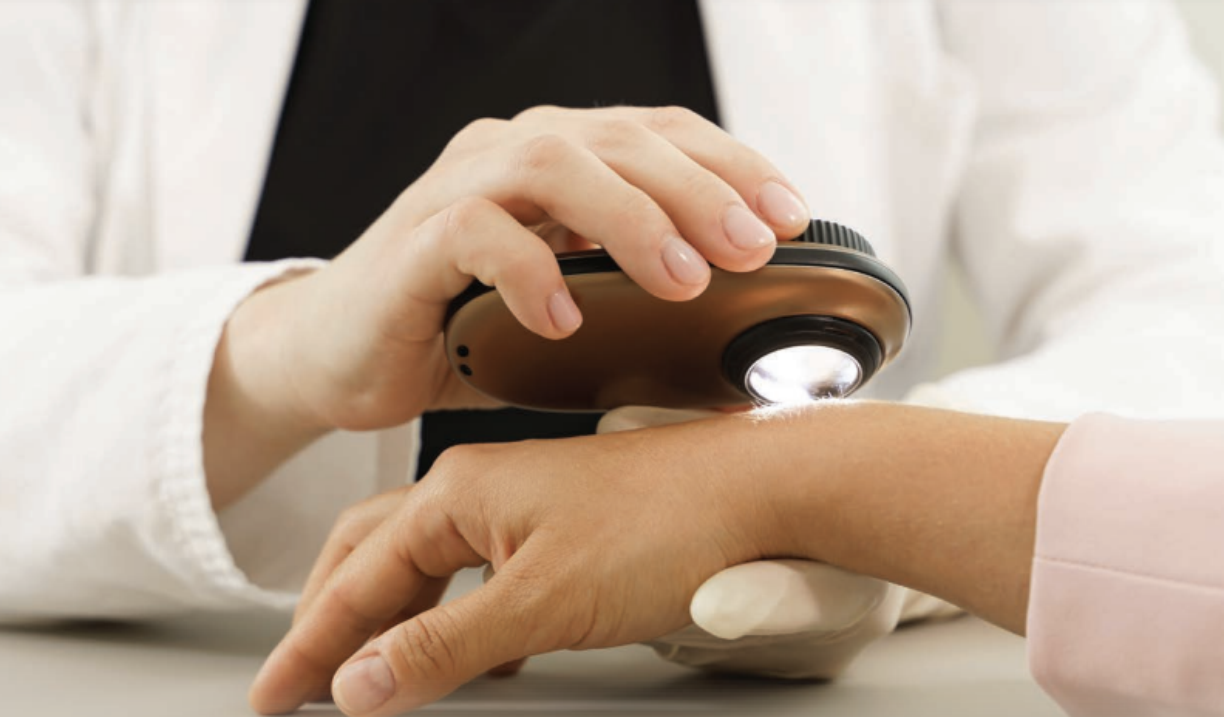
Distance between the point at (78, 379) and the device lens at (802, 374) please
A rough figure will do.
24 cm.
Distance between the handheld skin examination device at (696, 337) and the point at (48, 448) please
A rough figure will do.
23 cm.
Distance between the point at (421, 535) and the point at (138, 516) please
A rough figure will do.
12 cm.
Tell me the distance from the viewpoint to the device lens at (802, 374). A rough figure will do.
45 cm.
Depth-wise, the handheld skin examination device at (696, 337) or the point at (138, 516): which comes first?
The handheld skin examination device at (696, 337).
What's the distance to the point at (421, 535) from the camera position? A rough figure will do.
45 cm.
